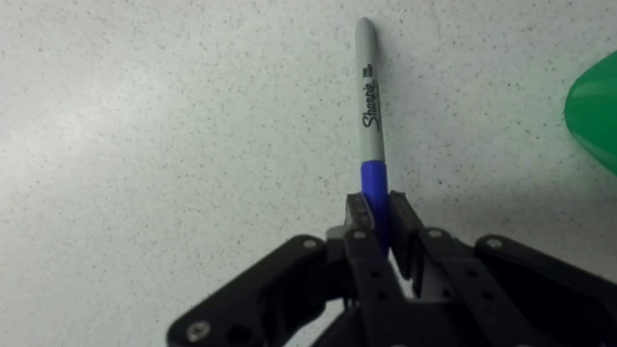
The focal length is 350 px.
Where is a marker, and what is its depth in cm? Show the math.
Location: (373, 175)
Edges: (359, 137), (382, 136)
Span in pixels = √((382 - 359)² + (137 - 136)²) = 23 px
Actual span ≈ 1.2 cm
Depth = focal length · actual span / span in pixels = 350 · 1.2 / 23 = 18.3 cm
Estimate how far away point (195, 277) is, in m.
0.268
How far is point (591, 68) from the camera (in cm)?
17.9
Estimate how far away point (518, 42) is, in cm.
18.8
